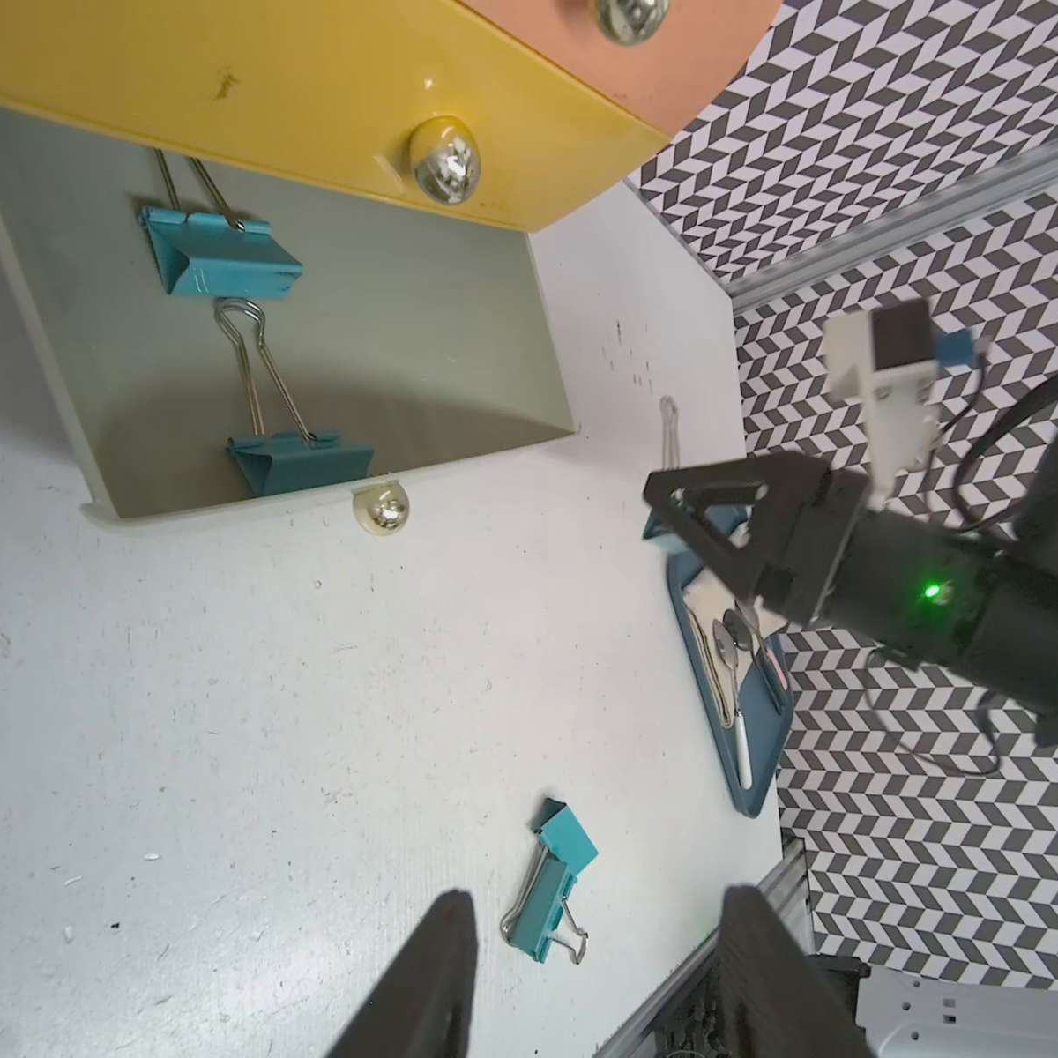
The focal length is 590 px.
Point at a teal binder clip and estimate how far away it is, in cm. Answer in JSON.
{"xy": [217, 255], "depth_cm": 23.9}
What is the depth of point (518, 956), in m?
0.374
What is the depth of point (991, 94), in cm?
58.8
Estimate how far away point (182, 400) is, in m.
0.247
